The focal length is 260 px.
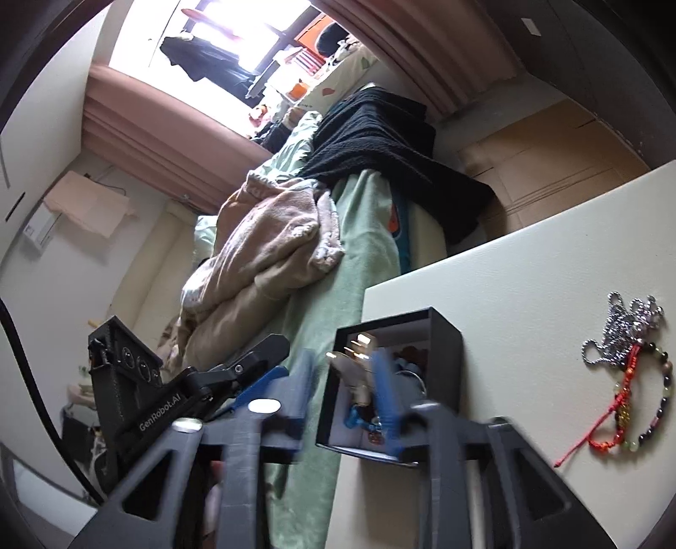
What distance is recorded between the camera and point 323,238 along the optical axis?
0.465m

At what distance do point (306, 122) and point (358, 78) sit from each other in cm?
43.1

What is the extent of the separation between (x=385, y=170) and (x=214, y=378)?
57.3 centimetres

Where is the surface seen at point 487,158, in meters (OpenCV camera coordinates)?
(0.587, -0.531, 0.830)

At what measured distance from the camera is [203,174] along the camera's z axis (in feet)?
5.490

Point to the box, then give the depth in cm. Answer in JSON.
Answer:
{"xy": [444, 372], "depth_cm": 17.0}

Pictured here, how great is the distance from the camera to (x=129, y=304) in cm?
154.3

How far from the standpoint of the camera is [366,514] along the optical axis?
17.6cm

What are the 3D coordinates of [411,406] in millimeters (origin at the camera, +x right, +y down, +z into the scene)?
(23, 39, 79)

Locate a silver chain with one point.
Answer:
(625, 330)

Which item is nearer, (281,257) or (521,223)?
(281,257)

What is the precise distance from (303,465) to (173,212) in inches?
95.00

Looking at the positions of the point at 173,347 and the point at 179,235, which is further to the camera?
the point at 179,235

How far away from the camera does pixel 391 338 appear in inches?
9.45

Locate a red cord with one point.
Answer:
[620,401]

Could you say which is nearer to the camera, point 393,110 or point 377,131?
point 377,131

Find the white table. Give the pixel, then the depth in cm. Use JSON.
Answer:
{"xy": [507, 295], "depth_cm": 18.9}

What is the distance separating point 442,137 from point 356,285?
3.919 ft

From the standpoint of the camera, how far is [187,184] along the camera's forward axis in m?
1.750

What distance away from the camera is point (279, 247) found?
460 mm

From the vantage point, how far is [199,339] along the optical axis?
65.9 centimetres
